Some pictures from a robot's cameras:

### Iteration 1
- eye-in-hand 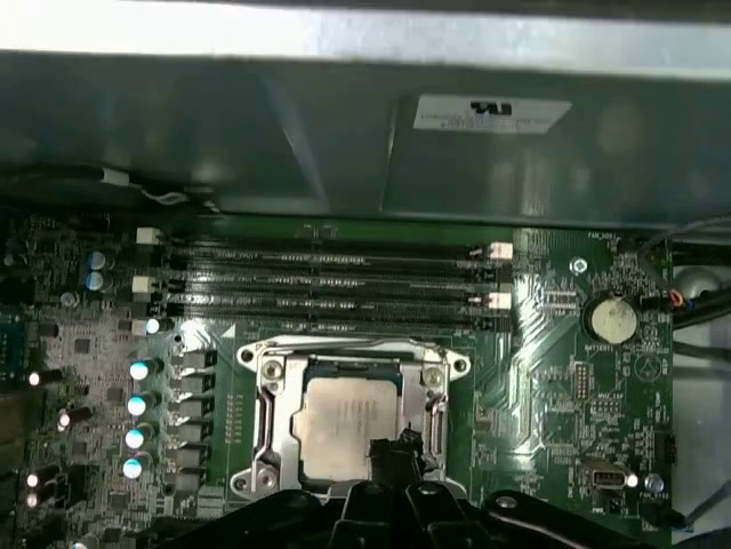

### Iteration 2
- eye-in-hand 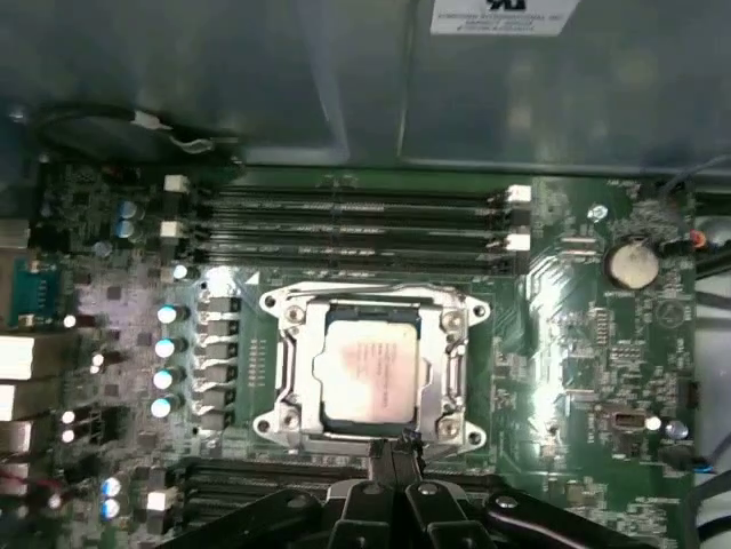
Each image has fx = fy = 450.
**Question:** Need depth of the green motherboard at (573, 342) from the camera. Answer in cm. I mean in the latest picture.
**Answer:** I'd estimate 20.4 centimeters.

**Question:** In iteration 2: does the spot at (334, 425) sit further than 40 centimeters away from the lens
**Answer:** No.

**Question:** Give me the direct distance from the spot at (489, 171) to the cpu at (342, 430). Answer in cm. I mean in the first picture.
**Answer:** Straight line: 12.3 centimeters.

